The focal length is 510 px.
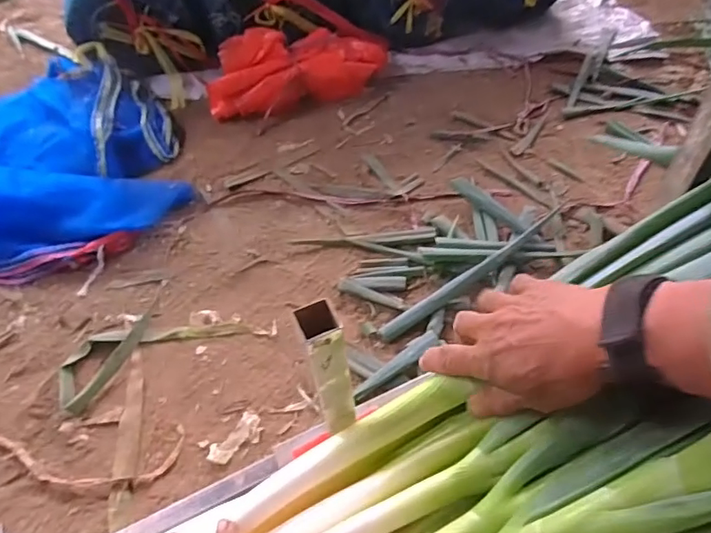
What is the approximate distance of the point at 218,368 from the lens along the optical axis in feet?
2.463

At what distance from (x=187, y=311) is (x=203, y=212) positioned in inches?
8.26

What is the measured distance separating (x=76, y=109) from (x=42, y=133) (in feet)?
0.295

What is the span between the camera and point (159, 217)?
89.5cm

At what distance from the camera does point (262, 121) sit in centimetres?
106.4

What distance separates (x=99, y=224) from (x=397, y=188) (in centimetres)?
52.4

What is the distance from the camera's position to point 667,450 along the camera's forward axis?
288 millimetres

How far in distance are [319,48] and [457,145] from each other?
0.362m

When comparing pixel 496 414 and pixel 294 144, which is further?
pixel 294 144

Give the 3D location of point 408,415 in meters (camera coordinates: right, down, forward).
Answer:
(0.040, 0.112, 0.386)

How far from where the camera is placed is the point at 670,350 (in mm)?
250

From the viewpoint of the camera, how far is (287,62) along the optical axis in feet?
3.503

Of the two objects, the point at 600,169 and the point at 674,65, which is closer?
the point at 600,169

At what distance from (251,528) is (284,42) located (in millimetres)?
959

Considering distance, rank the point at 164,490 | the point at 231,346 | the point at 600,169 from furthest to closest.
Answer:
the point at 600,169 > the point at 231,346 > the point at 164,490

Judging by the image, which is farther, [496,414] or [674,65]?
[674,65]

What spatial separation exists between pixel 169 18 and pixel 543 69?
2.715 feet

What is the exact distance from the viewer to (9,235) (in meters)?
0.902

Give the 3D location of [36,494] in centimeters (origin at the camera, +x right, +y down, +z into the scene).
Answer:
(-40.1, 28.7, 64.7)

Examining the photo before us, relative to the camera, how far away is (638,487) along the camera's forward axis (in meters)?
0.282

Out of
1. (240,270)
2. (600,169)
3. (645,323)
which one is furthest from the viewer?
(600,169)

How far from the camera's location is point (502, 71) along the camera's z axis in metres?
1.156

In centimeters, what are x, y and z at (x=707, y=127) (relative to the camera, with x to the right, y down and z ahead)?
(27.1, -10.7, 39.5)
